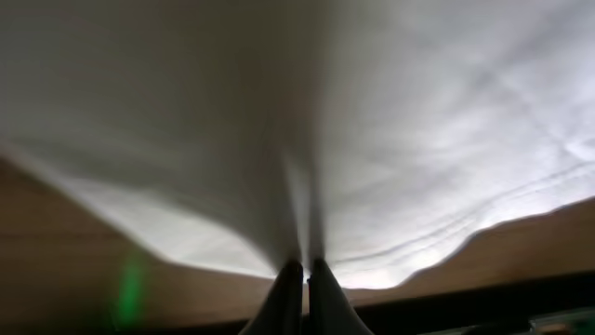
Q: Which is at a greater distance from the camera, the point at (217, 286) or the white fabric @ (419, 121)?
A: The point at (217, 286).
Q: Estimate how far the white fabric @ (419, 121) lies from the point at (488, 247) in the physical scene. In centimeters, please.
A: 9.9 centimeters.
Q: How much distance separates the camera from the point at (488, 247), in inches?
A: 5.5 inches.
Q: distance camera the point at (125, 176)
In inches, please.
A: 2.8 inches.
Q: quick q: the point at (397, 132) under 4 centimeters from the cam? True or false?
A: False.
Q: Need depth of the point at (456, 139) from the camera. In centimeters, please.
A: 8.2 centimeters.
